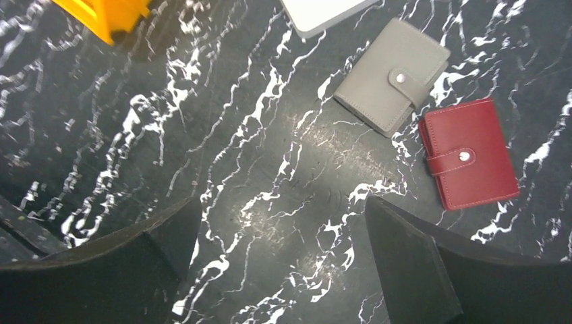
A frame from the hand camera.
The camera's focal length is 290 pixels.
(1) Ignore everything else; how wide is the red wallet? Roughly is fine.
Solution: 3in
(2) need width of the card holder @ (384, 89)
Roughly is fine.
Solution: 4in
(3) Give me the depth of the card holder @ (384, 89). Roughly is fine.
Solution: 12in
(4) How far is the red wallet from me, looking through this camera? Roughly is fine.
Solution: 12in
